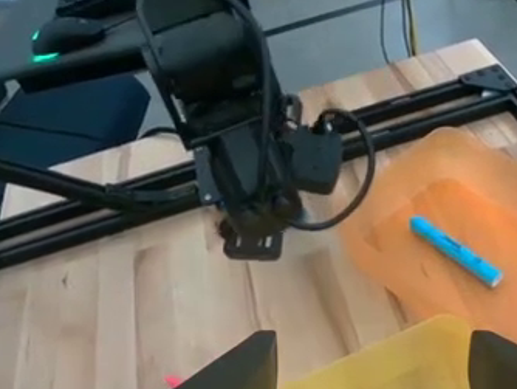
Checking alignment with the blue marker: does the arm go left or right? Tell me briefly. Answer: Easy: right.
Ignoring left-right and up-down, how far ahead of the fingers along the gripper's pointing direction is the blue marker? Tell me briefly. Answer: Still 41.2 centimeters.
